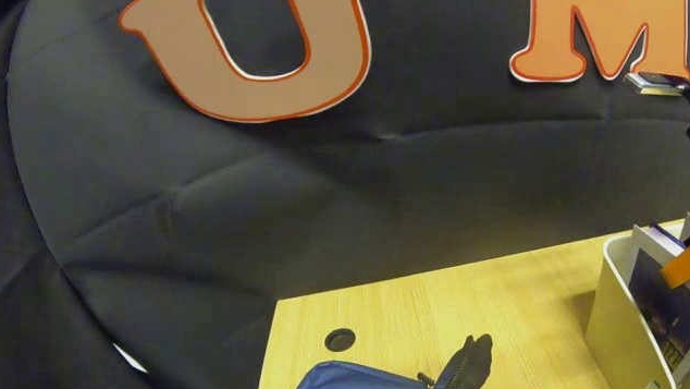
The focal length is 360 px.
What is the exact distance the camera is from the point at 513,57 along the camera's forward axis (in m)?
0.382

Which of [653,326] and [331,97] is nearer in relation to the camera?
[653,326]

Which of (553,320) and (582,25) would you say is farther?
(553,320)

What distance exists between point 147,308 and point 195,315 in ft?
0.339

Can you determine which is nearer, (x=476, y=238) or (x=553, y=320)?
(x=553, y=320)

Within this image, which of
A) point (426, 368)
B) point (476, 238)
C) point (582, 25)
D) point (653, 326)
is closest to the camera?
point (653, 326)

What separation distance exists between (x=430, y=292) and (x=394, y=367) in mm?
186

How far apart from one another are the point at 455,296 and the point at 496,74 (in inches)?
16.68

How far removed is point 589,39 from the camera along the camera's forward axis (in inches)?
13.65

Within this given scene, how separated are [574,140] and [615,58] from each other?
172 mm

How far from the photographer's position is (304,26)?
1.134 feet

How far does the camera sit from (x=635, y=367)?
249 mm

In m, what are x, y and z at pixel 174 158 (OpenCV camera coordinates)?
(-0.256, -0.073, 0.480)

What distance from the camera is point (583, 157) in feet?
1.570

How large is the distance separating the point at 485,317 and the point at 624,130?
44.1cm

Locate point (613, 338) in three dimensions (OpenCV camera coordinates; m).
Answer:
(0.338, 0.194, 0.308)

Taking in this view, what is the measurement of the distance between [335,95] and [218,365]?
67.1cm

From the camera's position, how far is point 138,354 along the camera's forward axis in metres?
0.574

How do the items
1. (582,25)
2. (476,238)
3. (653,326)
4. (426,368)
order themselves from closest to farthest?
(653,326) < (582,25) < (426,368) < (476,238)

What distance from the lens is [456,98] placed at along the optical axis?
430 millimetres

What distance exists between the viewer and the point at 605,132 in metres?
0.444

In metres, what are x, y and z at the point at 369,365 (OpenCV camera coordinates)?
(0.029, 0.297, 0.477)

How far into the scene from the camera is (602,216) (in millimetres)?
556
